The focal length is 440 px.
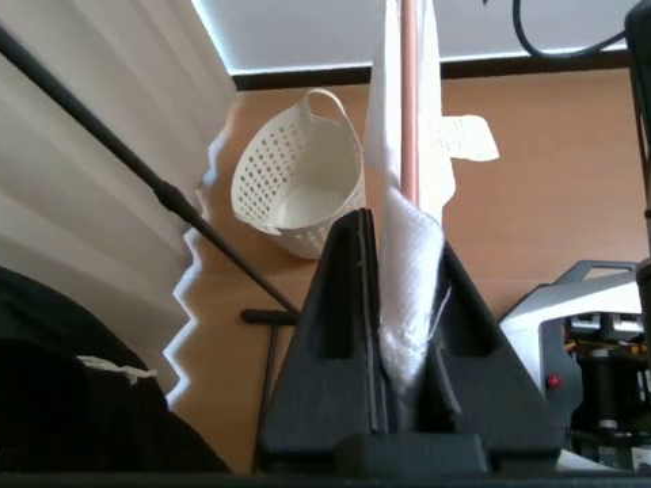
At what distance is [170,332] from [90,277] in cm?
38.4

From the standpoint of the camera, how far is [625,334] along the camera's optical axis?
0.96 m

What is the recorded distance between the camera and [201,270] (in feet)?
4.88

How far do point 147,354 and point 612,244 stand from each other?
52.12 inches

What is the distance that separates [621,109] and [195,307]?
145.8 centimetres

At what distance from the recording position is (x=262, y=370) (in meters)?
1.30

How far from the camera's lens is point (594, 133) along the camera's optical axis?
4.145 ft

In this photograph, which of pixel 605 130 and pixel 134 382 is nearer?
pixel 134 382

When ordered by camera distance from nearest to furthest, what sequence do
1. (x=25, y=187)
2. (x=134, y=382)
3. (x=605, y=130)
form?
(x=134, y=382) < (x=25, y=187) < (x=605, y=130)

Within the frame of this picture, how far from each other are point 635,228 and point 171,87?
4.337 feet

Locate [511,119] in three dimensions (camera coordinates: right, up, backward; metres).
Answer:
(0.598, 0.398, -1.368)

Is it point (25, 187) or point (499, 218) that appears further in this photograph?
point (499, 218)

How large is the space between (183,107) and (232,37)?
331 mm

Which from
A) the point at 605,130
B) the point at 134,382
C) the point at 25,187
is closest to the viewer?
the point at 134,382

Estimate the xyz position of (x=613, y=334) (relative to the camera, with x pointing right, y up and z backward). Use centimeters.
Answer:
(66.7, -20.9, -96.8)

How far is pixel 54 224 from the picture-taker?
928 mm

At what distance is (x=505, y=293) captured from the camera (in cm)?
116.9

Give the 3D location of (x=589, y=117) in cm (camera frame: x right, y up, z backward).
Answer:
(80.8, 38.8, -128.8)

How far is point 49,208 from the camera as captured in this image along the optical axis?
2.966 feet

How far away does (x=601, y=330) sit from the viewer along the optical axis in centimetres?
97.8

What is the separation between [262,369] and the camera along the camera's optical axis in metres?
1.31

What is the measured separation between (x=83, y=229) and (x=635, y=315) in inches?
49.62

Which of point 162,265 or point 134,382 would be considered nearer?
point 134,382
